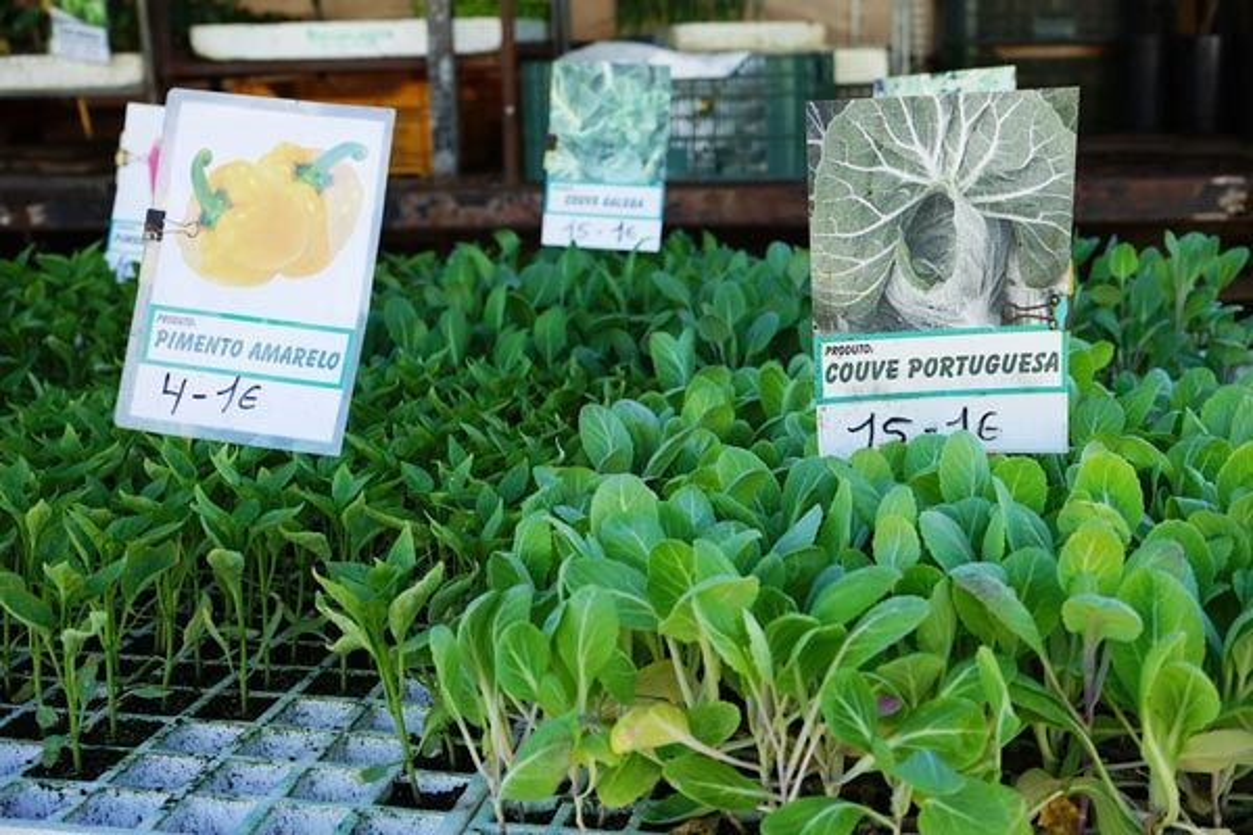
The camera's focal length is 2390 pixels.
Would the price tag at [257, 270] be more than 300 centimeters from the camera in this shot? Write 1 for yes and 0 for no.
0
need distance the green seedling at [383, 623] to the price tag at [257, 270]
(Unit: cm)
Roughly 35 centimeters.
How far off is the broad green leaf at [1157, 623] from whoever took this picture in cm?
Roughly 109 centimeters.
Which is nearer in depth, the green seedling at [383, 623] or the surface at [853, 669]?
The surface at [853, 669].
